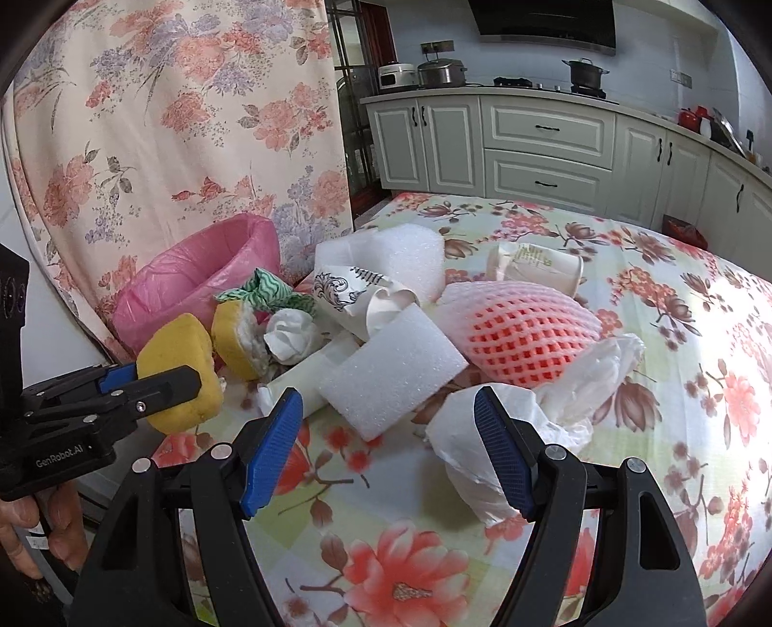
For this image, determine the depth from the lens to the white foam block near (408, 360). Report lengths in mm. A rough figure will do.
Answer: 178
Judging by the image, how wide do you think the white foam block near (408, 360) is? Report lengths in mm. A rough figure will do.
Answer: 51
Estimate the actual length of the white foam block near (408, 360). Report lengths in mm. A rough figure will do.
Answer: 82
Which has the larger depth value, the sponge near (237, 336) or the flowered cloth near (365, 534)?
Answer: sponge
